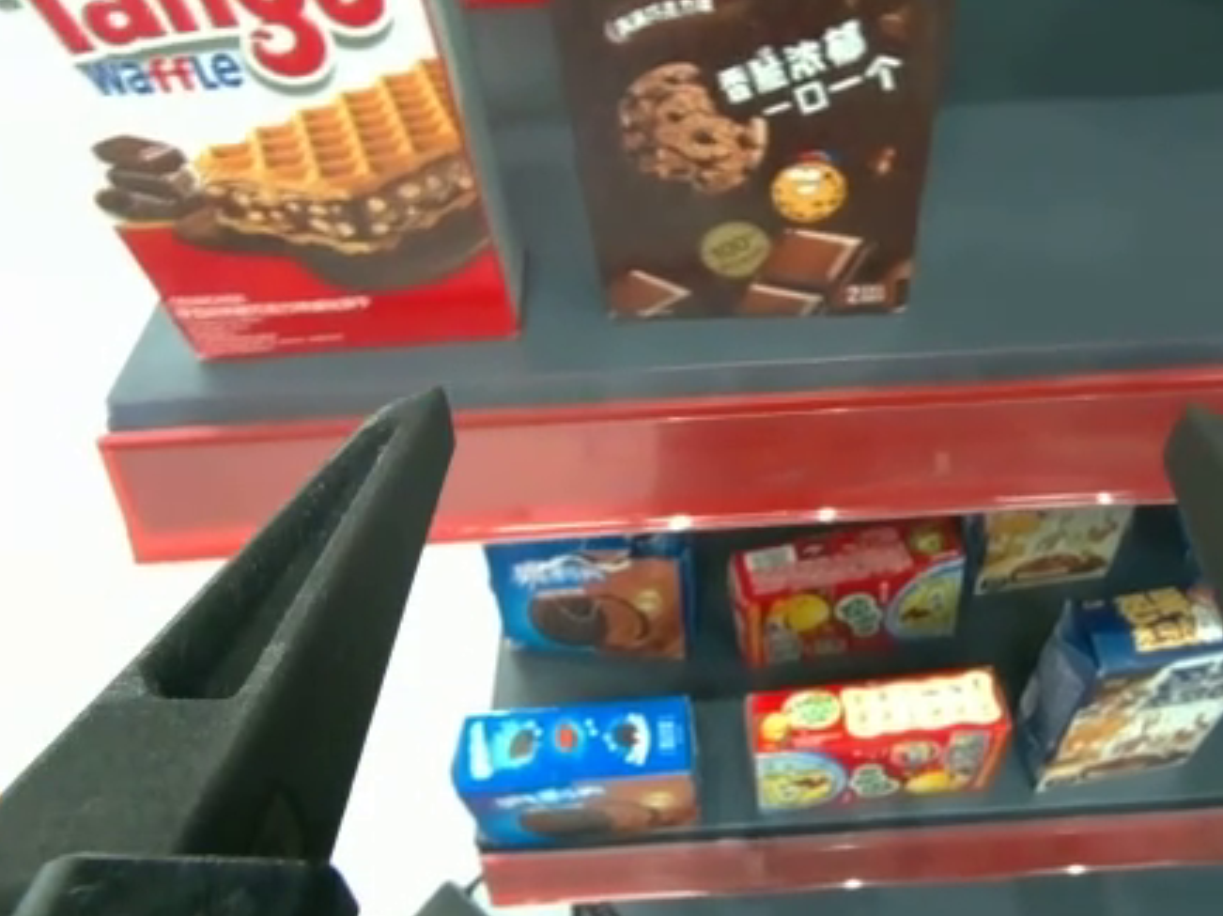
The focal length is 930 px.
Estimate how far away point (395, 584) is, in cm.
10.9
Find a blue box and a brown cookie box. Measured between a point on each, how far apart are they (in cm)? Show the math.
Blue box: pixel (570, 770), depth ≈ 47.1 cm
Brown cookie box: pixel (683, 32), depth ≈ 18.7 cm
Offset in the image plane ≈ 24.9 cm
Depth offset = 47.1 - 18.7 = 28.4 cm
Total distance = √(offset in the image plane² + depth offset²) = √(24.9² + 28.4²) = 37.8 cm
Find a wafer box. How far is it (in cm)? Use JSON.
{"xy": [280, 136], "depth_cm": 20.2}
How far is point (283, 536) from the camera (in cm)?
9.5
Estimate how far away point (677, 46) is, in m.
0.189
